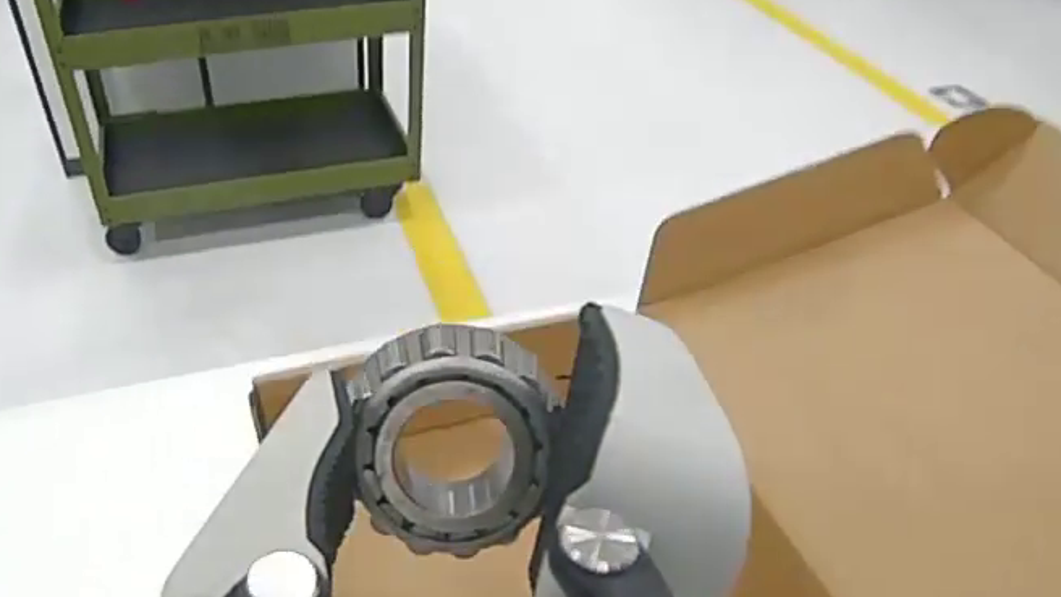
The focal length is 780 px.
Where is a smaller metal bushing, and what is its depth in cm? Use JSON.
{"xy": [445, 361], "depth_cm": 12.3}
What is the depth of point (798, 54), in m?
2.020
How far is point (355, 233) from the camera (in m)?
1.515
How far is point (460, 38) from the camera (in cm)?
207.7
